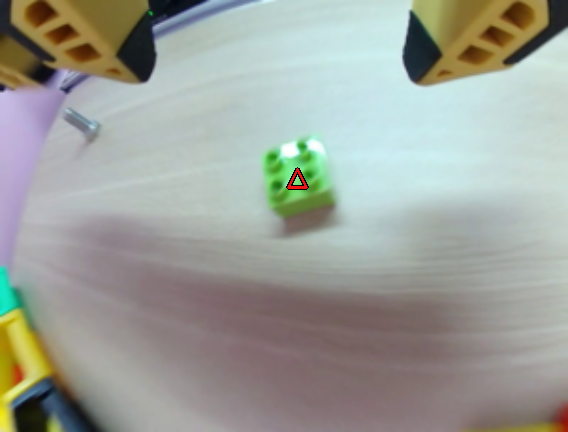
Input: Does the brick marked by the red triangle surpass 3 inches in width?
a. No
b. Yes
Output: a. No
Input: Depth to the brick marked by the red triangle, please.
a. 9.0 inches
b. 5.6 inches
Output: b. 5.6 inches
